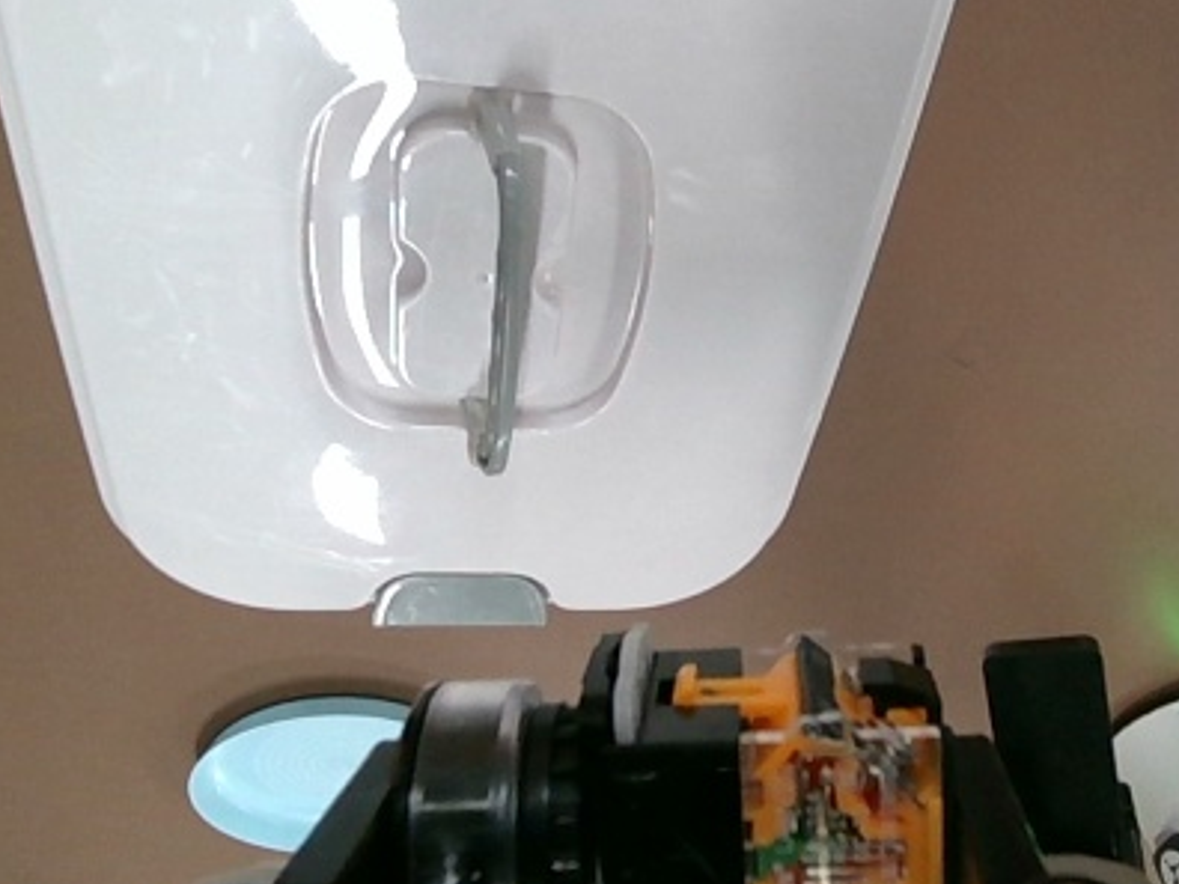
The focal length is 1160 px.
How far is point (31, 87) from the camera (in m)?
0.276
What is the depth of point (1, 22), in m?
0.265
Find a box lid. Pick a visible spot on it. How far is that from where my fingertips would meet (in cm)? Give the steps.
Where the fingertips would meet: at (681, 781), depth ≈ 16.4 cm
Box lid: at (189, 90), depth ≈ 28.5 cm
Forward = object depth − fingertip depth = 28.5 − 16.4 = 12.1 cm
Right of the fingertips ≈ -13.0 cm
Down from the fingertips ≈ -12.7 cm
Total distance = √(forward² + right² + down²) = √(12.1² + (-13.0)² + (-12.7)²) = 21.8 cm
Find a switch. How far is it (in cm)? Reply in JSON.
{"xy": [689, 831], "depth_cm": 13.5}
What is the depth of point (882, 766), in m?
0.135
